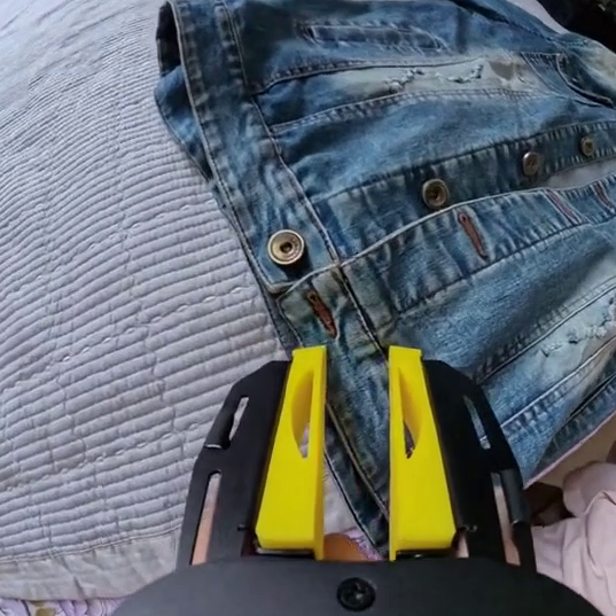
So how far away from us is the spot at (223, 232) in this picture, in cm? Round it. The spot at (223, 232) sits about 21cm away.
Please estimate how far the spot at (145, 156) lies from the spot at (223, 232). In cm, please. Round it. About 10cm.
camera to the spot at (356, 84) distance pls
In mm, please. It's about 220mm away.
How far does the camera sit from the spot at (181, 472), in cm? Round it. About 18cm.
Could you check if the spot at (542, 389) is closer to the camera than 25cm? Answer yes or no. Yes
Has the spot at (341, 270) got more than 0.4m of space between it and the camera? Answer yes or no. No
